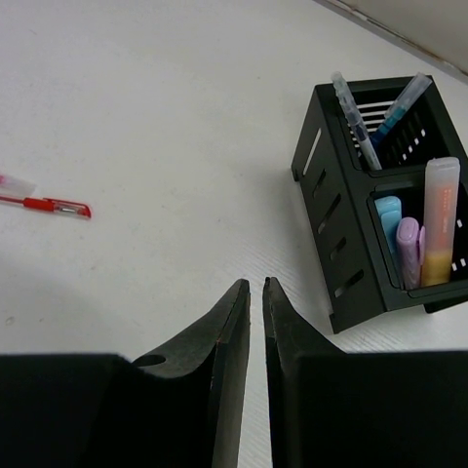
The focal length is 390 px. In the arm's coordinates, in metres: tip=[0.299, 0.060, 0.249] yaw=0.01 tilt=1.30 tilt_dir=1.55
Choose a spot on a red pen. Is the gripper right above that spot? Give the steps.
Red pen: pixel (51, 205)
Going straight down, the gripper lands at: (238, 358)
Error right in the image ≈ -0.191 m
Error up in the image ≈ 0.143 m
Image right, in the arm's axes = (cos(yaw), sin(yaw)) = (cos(0.01), sin(0.01)) = (1.000, 0.010)
Image up, in the arm's axes = (-sin(yaw), cos(yaw)) = (-0.010, 1.000)
Move = error right · image right + error up · image up = -0.191 · (1.000, 0.010) + 0.143 · (-0.010, 1.000) = (-0.192, 0.141) m
Goal = tip + move = (0.299, 0.060) + (-0.192, 0.141) = (0.107, 0.201) m
Distance to move = √((-0.192)² + 0.141²) = 0.238 m
Lined up (within 0.02 m)? 0.238 ≥ 0.02, so no
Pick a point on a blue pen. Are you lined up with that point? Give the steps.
Blue pen: pixel (419, 83)
Going straight down, the gripper lands at: (238, 358)
Error right in the image ≈ 0.138 m
Error up in the image ≈ 0.200 m
Image right, in the arm's axes = (cos(yaw), sin(yaw)) = (cos(0.01), sin(0.01)) = (1.000, 0.010)
Image up, in the arm's axes = (-sin(yaw), cos(yaw)) = (-0.010, 1.000)
Move = error right · image right + error up · image up = 0.138 · (1.000, 0.010) + 0.200 · (-0.010, 1.000) = (0.136, 0.201) m
Goal = tip + move = (0.299, 0.060) + (0.136, 0.201) = (0.435, 0.261) m
Distance to move = √(0.136² + 0.201²) = 0.243 m
Lined up (within 0.02 m)? 0.243 ≥ 0.02, so no
